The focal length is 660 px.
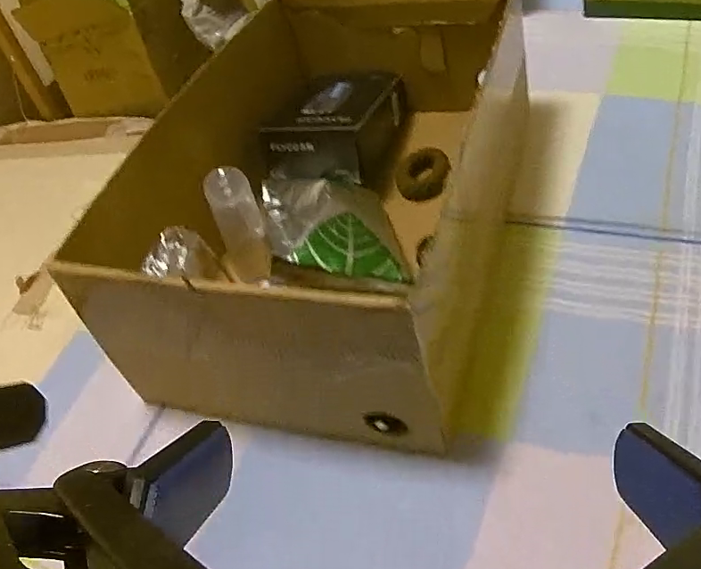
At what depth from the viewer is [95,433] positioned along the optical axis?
426 millimetres

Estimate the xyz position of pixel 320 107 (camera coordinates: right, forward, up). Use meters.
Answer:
(-0.025, 0.517, 0.140)

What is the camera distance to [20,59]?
4.347 ft

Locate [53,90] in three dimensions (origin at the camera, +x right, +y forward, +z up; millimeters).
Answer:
(-699, 1398, 442)

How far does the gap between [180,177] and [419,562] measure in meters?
0.300

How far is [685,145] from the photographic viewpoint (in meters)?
0.483

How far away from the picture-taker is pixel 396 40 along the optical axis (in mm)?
540

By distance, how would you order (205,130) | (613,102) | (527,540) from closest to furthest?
(527,540) < (205,130) < (613,102)

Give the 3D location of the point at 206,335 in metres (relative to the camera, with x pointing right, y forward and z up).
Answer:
(-0.074, 0.334, -0.026)

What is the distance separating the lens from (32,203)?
1217 mm

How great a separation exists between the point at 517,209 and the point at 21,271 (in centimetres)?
91.9

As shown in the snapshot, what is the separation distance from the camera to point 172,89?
1.303m

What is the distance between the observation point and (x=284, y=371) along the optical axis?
0.337m

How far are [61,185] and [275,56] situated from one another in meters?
0.841

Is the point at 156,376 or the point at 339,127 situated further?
the point at 339,127

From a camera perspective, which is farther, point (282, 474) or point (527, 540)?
point (282, 474)

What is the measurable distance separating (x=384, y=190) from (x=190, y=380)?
0.748 feet

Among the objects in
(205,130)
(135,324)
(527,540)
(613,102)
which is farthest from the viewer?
(613,102)

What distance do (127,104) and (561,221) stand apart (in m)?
1.112

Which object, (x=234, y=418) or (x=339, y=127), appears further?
(x=339, y=127)

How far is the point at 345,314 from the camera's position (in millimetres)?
283

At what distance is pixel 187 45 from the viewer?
1.339 m

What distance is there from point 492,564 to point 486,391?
0.107 metres
